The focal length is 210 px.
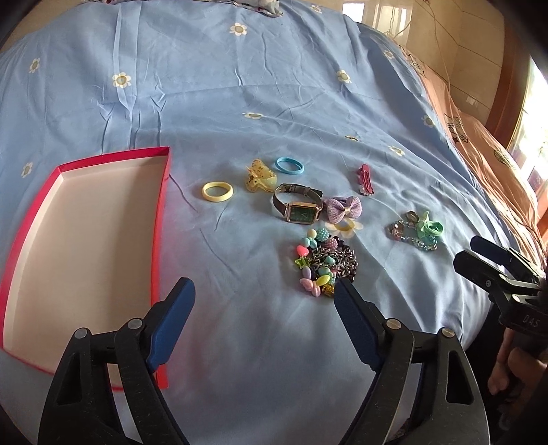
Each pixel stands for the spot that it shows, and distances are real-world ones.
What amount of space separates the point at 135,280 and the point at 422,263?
0.294 m

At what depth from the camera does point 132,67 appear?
0.311 m

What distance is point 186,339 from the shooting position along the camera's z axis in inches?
5.36

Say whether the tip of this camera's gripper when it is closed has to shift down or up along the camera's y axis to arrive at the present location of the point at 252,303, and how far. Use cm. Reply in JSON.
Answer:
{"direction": "down", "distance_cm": 2.7}

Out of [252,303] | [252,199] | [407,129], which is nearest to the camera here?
[252,303]

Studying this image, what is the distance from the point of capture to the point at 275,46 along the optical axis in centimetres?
41.8

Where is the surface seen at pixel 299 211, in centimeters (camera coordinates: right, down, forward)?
(3.7, -1.4, 22.3)

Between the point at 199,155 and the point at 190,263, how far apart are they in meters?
0.194

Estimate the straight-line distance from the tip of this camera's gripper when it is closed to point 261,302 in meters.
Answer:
0.041

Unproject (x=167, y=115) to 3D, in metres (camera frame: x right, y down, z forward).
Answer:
(-0.209, -0.237, 0.378)

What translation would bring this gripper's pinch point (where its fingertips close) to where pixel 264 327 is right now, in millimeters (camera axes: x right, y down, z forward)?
(0, 43, 16)

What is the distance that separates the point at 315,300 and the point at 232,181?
0.181m

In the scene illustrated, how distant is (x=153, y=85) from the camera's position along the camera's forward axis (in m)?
0.354

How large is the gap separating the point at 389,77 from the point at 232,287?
79.8cm

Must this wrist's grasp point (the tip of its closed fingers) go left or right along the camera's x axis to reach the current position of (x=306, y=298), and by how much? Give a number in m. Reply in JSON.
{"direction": "right", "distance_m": 0.035}

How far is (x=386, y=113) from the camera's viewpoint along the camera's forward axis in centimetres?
51.2

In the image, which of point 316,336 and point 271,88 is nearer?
point 316,336

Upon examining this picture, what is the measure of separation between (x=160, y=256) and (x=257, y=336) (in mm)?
114

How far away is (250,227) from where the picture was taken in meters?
0.216

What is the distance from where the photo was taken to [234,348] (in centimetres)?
13.4

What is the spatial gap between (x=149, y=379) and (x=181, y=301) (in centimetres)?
4.9

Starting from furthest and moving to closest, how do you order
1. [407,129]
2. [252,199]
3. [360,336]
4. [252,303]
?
[407,129] > [252,199] > [252,303] > [360,336]

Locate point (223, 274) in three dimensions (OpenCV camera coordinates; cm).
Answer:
(-3.5, 4.2, 17.6)

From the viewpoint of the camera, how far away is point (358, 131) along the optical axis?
1.434 ft

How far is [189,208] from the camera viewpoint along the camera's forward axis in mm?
228

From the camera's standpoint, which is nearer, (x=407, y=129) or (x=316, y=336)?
(x=316, y=336)

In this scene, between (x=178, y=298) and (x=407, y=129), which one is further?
(x=407, y=129)
